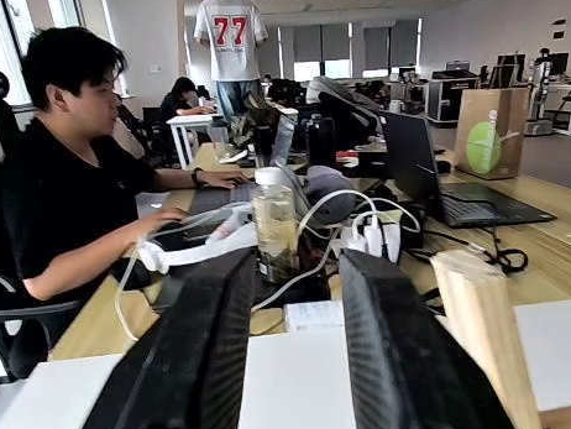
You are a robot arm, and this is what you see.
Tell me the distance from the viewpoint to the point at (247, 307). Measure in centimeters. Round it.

9 centimetres

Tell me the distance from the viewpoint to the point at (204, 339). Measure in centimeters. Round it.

6 centimetres

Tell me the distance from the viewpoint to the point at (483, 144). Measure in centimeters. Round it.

123 centimetres

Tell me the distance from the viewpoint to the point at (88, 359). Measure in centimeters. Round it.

52 centimetres

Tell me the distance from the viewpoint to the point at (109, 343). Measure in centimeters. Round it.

56 centimetres

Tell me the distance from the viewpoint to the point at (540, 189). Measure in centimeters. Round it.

109 centimetres

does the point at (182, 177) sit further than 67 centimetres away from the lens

yes

